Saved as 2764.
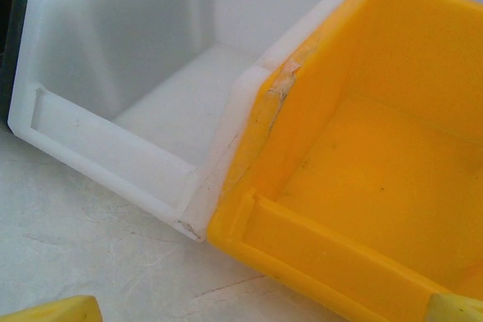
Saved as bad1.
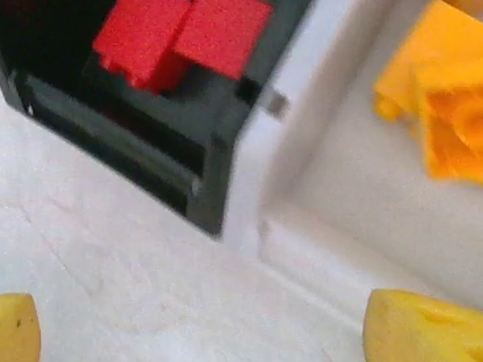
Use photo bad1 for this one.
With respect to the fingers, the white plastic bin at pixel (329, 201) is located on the right.
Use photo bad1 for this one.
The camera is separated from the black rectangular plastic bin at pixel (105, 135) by 21.1 centimetres.
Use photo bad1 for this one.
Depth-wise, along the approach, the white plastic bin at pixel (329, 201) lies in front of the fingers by 11.2 centimetres.
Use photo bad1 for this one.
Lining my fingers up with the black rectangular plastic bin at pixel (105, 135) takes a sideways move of 3.7 centimetres to the left.
